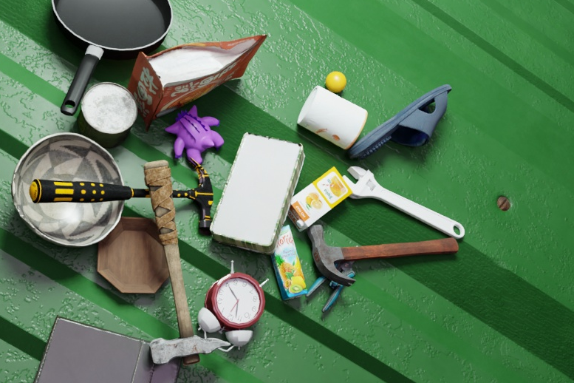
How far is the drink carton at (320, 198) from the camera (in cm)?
122.3
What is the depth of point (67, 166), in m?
1.020
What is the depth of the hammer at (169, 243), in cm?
105.5
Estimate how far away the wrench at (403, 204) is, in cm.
129.0
